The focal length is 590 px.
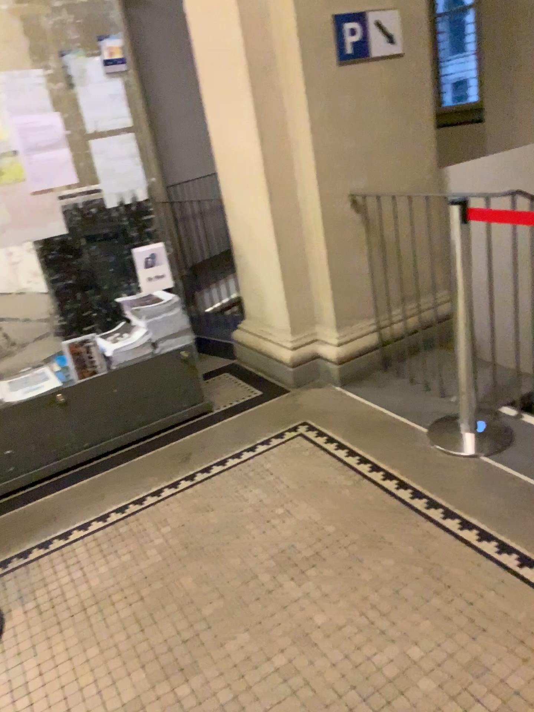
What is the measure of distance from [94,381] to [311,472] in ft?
3.86

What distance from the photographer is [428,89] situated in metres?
3.23

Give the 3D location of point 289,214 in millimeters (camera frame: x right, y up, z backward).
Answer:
(125, 713, -3113)

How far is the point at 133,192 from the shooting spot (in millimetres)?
2777

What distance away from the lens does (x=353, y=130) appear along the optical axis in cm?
302

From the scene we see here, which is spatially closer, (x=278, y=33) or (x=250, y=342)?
(x=278, y=33)

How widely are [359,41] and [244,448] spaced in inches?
81.6

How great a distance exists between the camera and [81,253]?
2.71 metres

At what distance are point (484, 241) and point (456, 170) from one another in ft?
1.69

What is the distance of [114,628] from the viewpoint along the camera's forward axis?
1863 millimetres

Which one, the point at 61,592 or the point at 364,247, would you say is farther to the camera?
the point at 364,247

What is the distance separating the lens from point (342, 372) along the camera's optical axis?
330cm

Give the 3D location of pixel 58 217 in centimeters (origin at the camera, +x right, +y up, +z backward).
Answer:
(-93, 59, -262)

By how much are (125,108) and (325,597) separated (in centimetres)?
220

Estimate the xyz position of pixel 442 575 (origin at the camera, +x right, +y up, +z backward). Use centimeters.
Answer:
(55, -71, -183)

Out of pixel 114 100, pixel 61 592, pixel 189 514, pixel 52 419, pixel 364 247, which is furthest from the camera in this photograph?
pixel 364 247

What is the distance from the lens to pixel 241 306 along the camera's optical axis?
371 centimetres

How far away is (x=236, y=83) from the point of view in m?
2.88

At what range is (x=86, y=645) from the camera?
182cm

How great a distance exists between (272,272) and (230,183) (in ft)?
1.78

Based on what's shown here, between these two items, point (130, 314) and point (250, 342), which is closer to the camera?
point (130, 314)

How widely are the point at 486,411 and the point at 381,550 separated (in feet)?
3.28

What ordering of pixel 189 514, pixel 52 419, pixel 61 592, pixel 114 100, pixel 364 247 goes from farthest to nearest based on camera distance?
pixel 364 247, pixel 52 419, pixel 114 100, pixel 189 514, pixel 61 592
